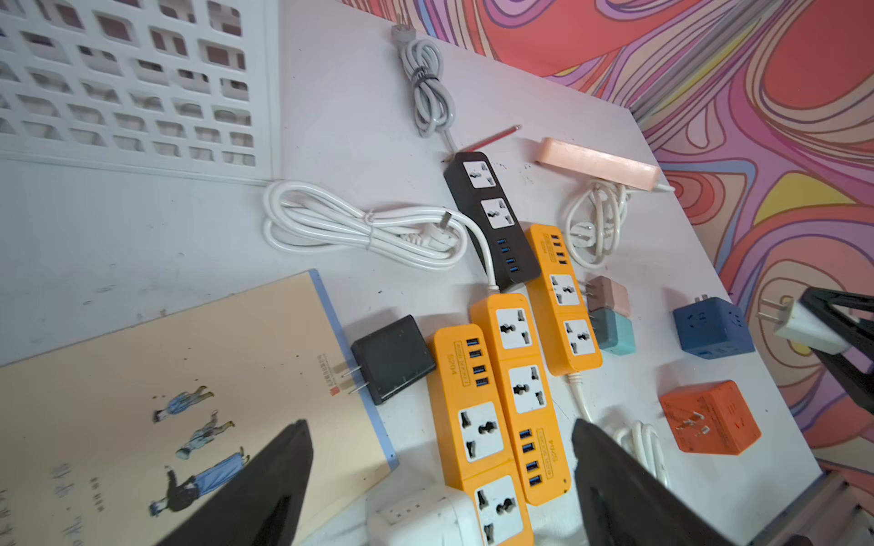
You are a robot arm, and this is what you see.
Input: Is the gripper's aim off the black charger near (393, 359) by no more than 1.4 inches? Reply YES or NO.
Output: NO
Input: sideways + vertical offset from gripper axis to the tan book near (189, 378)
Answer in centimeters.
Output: left 16.3 centimeters; down 6.1 centimeters
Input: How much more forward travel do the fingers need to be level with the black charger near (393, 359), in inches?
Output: ~4.7 inches
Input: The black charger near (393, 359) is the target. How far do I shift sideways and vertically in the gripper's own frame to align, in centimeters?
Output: left 3.5 centimeters; down 7.7 centimeters
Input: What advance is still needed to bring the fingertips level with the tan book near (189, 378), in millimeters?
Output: ~85 millimeters
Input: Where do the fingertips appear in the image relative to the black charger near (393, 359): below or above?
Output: below
